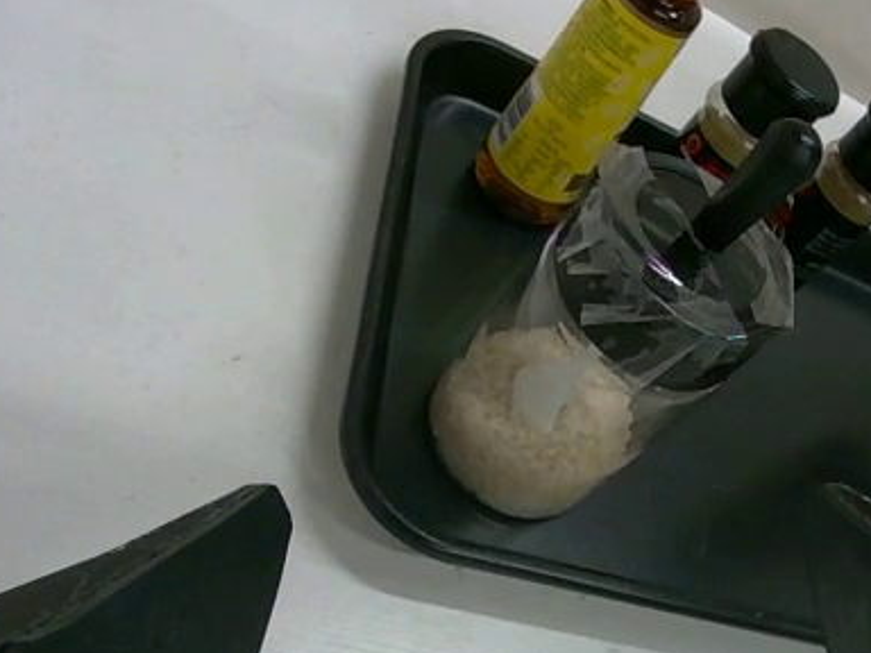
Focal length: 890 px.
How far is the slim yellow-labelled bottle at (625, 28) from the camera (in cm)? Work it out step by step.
True size: about 3.4 cm
Endpoints: (586, 1), (670, 60)
Size in the image = sqrt((670 - 586)^2 + (60 - 1)^2) = 103 px
Depth = focal length * true size / size in the image = 890 * 3.4 / 103 = 29.4 cm
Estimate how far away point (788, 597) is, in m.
0.335
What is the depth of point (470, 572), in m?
0.272
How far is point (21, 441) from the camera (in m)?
0.224
